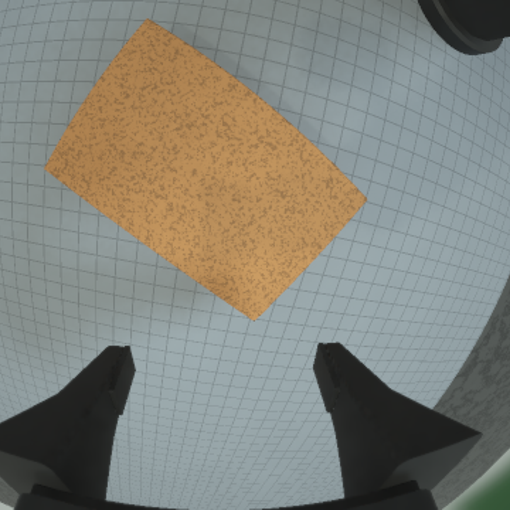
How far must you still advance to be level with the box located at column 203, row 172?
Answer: The box is 3.2 inches ahead.
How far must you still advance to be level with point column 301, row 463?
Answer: Point column 301, row 463 is 4.1 inches ahead.
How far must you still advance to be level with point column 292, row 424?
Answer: Point column 292, row 424 is 4.2 inches ahead.
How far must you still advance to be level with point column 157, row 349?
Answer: Point column 157, row 349 is 4.3 inches ahead.
